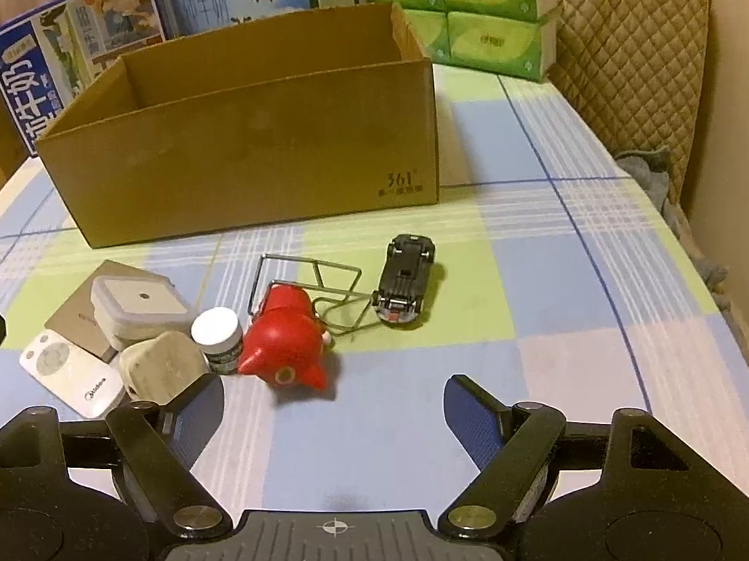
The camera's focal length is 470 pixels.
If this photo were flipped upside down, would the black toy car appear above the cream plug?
no

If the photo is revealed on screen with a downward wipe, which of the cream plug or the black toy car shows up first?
the black toy car

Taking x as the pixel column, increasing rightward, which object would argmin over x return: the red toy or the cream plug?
the cream plug

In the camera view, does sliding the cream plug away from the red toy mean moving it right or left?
left

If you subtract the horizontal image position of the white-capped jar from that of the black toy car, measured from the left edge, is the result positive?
yes

